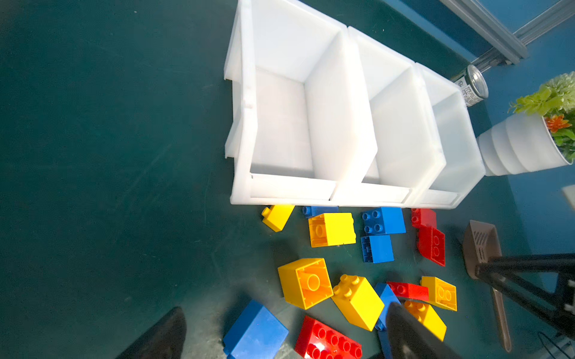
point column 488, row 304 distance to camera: 360 millimeters
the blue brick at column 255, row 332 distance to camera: 156 millimeters
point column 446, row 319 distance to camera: 301 millimeters
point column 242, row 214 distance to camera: 201 millimeters
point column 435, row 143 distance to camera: 246 millimeters
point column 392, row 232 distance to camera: 246 millimeters
